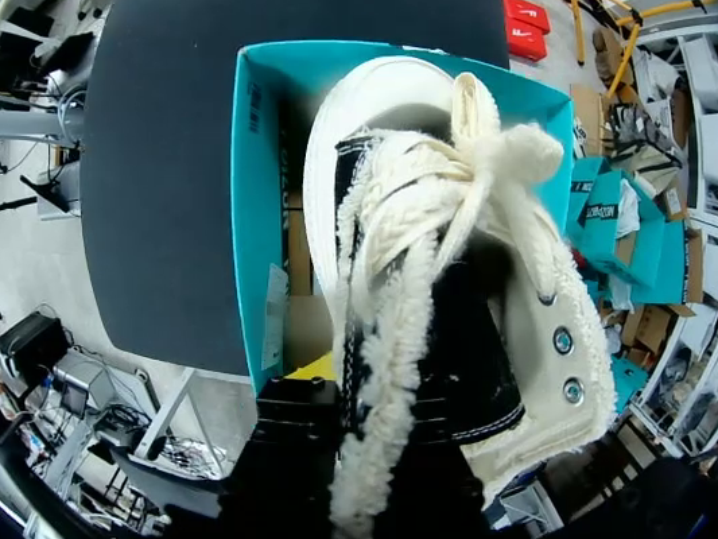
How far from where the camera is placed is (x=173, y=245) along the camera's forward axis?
33.7 cm

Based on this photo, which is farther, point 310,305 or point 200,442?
point 200,442

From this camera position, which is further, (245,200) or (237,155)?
(245,200)

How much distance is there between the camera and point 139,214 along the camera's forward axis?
0.32m

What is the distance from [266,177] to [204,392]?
5.057 feet

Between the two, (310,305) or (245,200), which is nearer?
(245,200)

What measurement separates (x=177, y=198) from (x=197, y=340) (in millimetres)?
221

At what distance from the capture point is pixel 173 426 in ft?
4.48

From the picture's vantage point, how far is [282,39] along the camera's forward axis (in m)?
0.26

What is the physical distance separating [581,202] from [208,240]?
1.21m

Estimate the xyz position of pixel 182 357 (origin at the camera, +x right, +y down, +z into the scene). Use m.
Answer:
(-0.298, 0.156, 0.399)

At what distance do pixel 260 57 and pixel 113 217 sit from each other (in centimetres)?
35.6

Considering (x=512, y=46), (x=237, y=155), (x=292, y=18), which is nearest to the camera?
(x=237, y=155)

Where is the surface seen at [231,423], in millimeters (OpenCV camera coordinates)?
(-767, 955, 1417)

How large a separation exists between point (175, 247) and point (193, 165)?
118mm

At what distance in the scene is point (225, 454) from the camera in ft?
5.04

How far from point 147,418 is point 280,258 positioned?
189.0 cm

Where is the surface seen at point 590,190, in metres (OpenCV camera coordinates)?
(0.913, -0.287, 0.803)

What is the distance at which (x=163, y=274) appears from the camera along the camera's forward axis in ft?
1.15

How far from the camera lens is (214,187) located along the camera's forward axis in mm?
318

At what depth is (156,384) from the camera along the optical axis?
48.82 inches

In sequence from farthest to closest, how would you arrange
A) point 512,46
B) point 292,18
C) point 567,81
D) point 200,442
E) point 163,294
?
point 200,442
point 567,81
point 512,46
point 163,294
point 292,18

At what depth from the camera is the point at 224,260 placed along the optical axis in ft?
1.15
